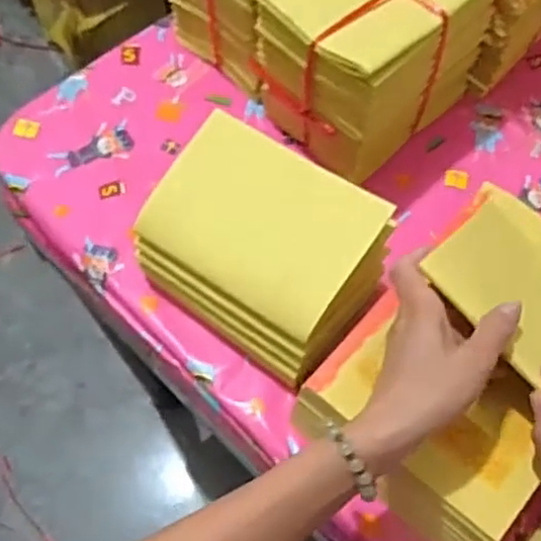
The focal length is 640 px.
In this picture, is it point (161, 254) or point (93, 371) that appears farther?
point (93, 371)

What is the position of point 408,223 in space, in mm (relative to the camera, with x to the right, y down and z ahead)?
(122, -39, 576)

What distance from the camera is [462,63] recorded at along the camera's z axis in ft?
1.986

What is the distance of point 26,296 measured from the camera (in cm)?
136.8

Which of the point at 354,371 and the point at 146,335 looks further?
the point at 146,335

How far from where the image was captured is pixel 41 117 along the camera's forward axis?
62.8cm

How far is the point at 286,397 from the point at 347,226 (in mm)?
140

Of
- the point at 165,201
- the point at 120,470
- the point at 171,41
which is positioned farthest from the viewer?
the point at 120,470

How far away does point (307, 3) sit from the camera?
519 mm

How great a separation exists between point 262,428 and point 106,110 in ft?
1.107

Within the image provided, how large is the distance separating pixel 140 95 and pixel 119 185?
0.340 feet

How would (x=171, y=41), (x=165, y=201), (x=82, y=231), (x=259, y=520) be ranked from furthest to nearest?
1. (x=171, y=41)
2. (x=82, y=231)
3. (x=165, y=201)
4. (x=259, y=520)

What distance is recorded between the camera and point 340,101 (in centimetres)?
52.3

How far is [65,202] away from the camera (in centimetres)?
58.9

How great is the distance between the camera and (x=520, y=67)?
67.4cm

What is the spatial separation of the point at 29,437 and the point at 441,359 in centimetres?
107.7

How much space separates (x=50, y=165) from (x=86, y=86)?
0.091 meters

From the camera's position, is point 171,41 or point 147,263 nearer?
point 147,263

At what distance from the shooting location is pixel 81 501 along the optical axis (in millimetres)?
1199

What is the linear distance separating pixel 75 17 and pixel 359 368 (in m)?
1.335

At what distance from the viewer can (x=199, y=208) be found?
50.0 centimetres

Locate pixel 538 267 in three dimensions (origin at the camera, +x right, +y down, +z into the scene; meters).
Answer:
(0.189, -0.001, 0.452)

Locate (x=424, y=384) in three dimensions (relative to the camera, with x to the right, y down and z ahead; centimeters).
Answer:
(8.7, 6.5, 35.8)
